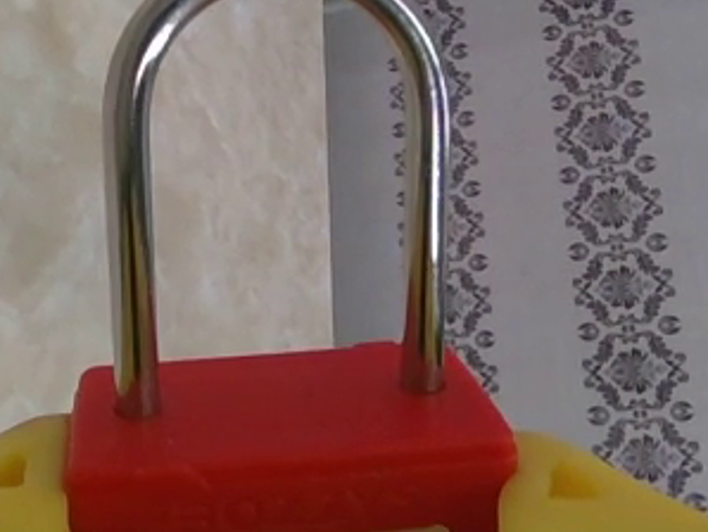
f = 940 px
1. The spot at pixel (386,428) closer than 120mm to the lens? Yes or no?
yes
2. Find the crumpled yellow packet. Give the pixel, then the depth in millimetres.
I don't see the crumpled yellow packet anywhere in the frame.
3. Is distance camera to the spot at pixel (207,29) smaller than 400mm? Yes or no?
no
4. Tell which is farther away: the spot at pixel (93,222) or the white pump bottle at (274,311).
I can't see the white pump bottle here.
5. Give the pixel coordinates of a red padlock.
(288,490)
